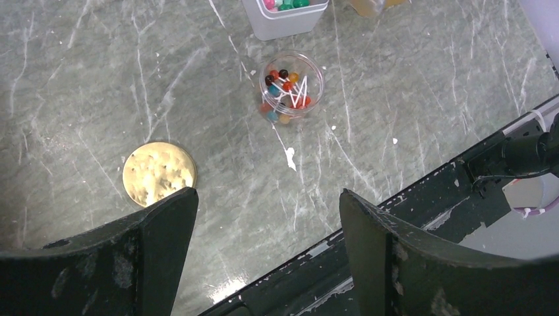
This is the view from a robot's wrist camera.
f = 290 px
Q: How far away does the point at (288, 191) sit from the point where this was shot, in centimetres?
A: It's roughly 39.3 cm from the lens.
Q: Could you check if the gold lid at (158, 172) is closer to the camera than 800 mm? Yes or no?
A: Yes
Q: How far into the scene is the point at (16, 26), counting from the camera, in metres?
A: The point at (16, 26) sits about 0.336 m away.
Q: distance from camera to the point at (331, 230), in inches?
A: It's roughly 15.8 in from the lens.
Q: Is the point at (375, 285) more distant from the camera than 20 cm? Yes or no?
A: No
